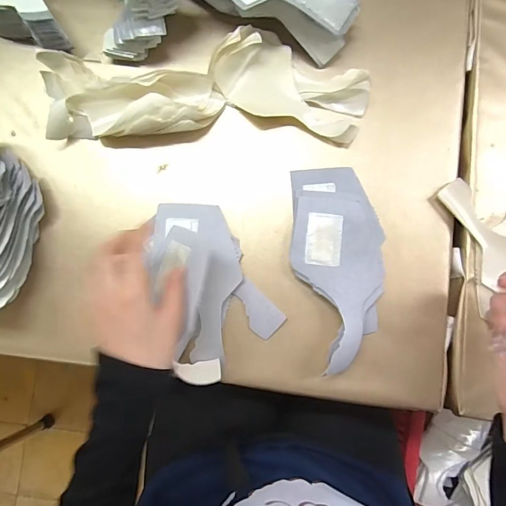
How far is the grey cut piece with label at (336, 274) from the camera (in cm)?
38.7
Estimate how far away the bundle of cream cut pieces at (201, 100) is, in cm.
40.1
